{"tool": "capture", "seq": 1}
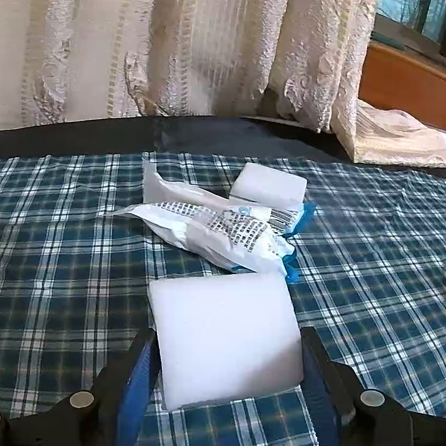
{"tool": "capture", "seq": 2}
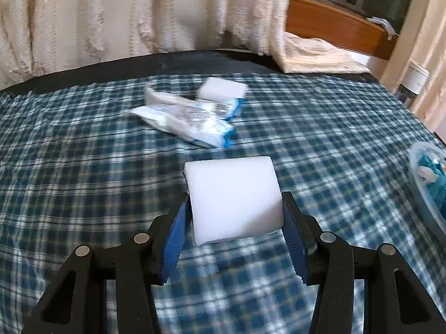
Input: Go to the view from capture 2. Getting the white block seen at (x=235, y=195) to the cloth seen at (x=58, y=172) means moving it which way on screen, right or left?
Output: left
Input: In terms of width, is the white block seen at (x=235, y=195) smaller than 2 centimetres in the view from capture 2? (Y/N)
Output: N
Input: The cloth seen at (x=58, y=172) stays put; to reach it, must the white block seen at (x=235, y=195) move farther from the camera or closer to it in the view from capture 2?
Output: farther
